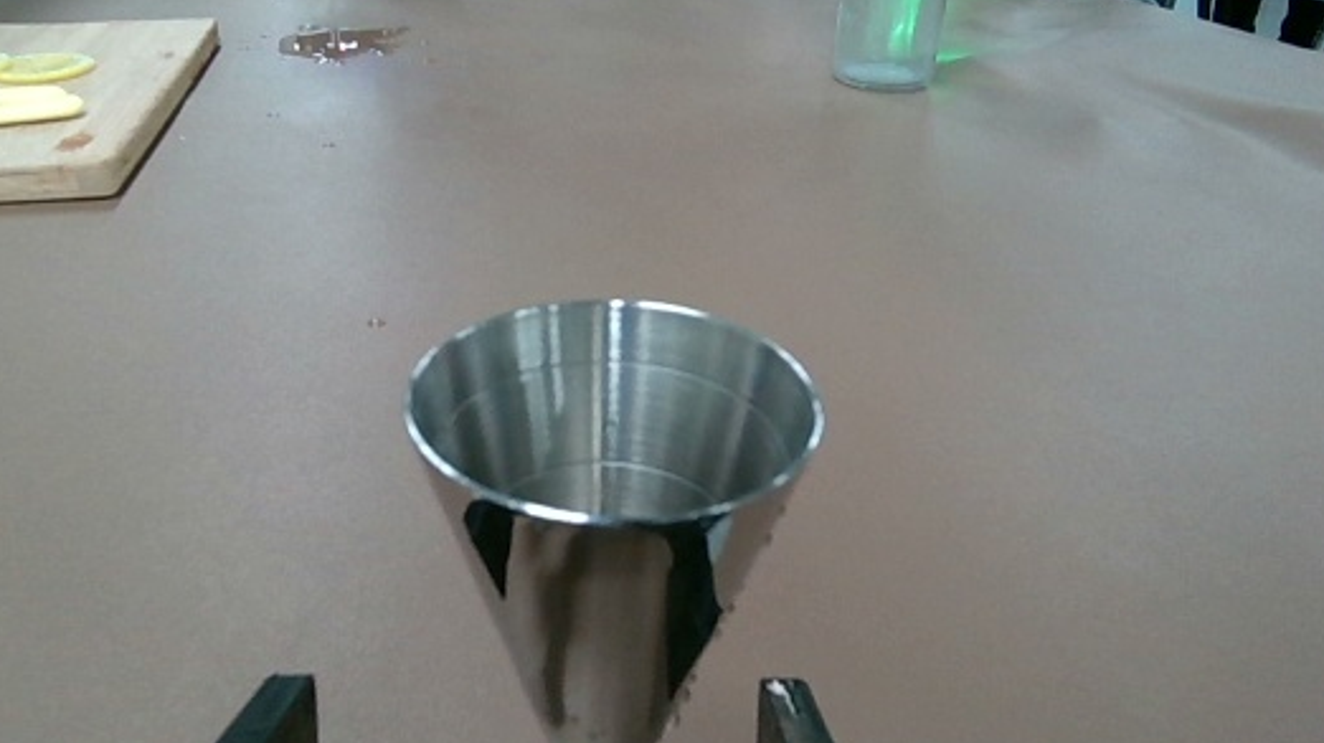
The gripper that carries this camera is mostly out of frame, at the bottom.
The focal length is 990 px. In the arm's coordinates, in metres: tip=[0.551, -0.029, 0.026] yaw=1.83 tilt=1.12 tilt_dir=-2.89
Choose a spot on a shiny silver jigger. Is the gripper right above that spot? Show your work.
Shiny silver jigger: pixel (617, 483)
Where the gripper would land: (538, 714)
Gap right in the picture ≈ 0.013 m
Gap up in the picture ≈ -0.009 m (as if seen from straight overhead; perspective puts the point's pixel above the landing spot)
Picture right, in the arm's axes = (cos(yaw), sin(yaw)) = (cos(1.83), sin(1.83)) = (-0.256, 0.967)
Picture up, in the arm's axes = (-sin(yaw), cos(yaw)) = (-0.967, -0.256)
Move = gap right × picture right + gap up × picture up = 0.013 × (-0.256, 0.967) + (-0.009) × (-0.967, -0.256) = (0.005, 0.015) m
New position = tip + move = (0.551, -0.029) + (0.005, 0.015) = (0.556, -0.014) m
Length of the move = √(0.005² + 0.015²) = 0.016 m
Lined up (within 0.02 m)? 0.016 < 0.02, so yes
